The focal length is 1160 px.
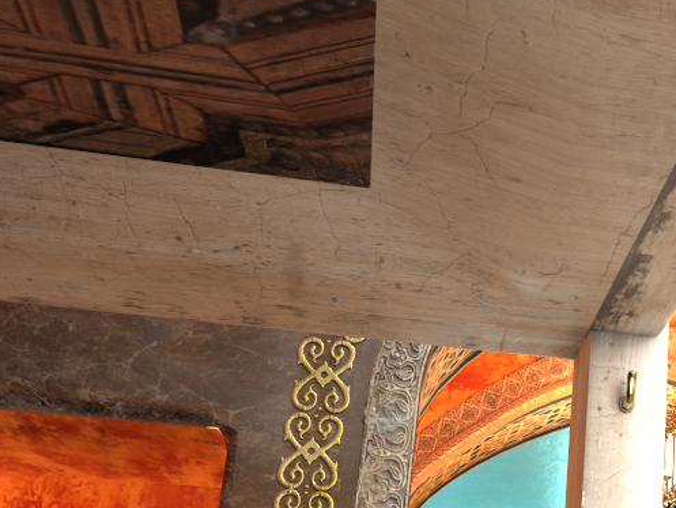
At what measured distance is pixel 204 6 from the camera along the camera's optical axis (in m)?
2.21

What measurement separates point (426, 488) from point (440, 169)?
259 inches

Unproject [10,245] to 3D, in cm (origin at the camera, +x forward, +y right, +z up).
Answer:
(302, -74, 0)

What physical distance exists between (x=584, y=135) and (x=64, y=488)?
6747 millimetres

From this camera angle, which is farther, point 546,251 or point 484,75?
point 546,251

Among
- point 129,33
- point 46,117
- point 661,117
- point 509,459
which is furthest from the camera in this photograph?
point 509,459

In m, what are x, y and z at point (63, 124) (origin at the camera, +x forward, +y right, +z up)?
(2.66, -0.55, 0.25)

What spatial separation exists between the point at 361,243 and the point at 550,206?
552 mm

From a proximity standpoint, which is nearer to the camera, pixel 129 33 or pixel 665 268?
pixel 129 33

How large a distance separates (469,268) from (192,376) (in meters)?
2.61

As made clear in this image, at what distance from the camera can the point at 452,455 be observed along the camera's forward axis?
8.30m

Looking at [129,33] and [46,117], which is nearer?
[129,33]

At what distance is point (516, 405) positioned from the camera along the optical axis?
841 centimetres

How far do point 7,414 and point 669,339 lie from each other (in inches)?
196

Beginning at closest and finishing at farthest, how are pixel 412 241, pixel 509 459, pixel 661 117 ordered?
pixel 661 117 < pixel 412 241 < pixel 509 459

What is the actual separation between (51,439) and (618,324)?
3.32m

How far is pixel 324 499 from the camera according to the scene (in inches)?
197

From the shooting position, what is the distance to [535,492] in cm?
1253

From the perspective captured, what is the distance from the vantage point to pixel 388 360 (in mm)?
5166

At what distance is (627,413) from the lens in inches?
116

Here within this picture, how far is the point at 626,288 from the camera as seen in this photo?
2.78 meters

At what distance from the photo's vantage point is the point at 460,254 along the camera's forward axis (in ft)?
9.29

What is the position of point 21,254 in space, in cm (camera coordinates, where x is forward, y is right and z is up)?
(305, -73, -1)
